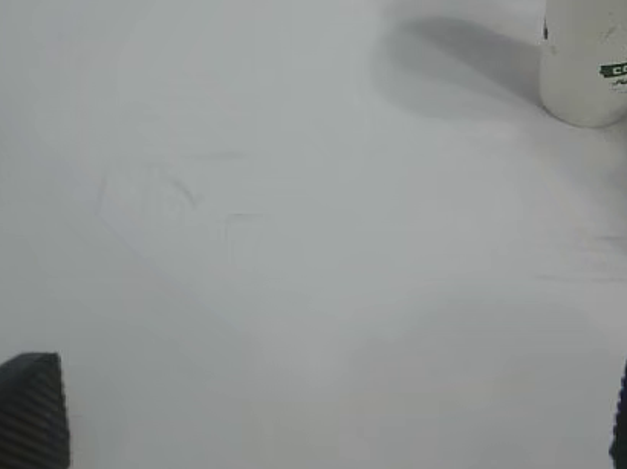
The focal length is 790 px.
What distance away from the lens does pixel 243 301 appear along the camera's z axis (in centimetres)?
38.5

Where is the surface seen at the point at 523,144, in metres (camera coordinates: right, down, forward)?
(0.116, -0.050, 0.429)

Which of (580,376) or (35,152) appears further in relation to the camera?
(35,152)

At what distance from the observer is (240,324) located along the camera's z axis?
37.9 centimetres

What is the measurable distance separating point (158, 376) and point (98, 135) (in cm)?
15.3

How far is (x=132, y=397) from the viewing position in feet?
1.189

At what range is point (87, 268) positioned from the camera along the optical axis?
1.313 ft

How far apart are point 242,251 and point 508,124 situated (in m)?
0.165

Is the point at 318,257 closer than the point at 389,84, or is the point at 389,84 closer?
the point at 318,257

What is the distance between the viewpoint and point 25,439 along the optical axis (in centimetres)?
11.0

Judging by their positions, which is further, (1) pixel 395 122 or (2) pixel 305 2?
(2) pixel 305 2

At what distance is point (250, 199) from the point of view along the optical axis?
0.418m

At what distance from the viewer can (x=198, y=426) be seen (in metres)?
0.353

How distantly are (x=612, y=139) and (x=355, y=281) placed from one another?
0.167 metres

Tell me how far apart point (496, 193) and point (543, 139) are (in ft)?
0.153

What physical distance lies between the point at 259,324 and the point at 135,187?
10.8 cm

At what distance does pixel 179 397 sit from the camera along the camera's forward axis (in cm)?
36.1

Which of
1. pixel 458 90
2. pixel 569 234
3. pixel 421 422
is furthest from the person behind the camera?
pixel 458 90

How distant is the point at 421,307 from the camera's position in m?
0.379

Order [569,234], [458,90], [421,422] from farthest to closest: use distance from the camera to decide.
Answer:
[458,90], [569,234], [421,422]

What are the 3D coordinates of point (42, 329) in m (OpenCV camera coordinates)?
(-0.128, 0.045, 0.384)

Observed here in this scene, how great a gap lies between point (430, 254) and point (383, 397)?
79mm

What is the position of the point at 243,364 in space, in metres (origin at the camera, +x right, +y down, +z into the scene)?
(-0.032, 0.060, 0.368)
